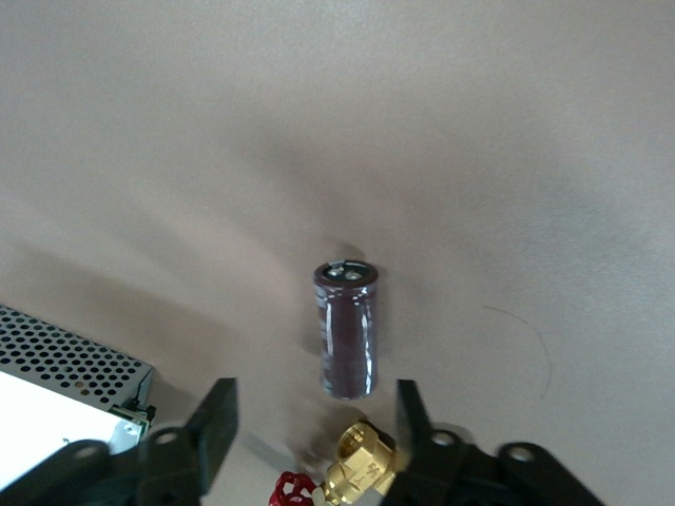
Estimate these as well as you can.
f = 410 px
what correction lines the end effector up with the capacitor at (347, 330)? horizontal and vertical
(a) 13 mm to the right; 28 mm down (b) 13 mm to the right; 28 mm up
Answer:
(b)
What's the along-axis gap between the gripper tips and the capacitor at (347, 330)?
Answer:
21 mm
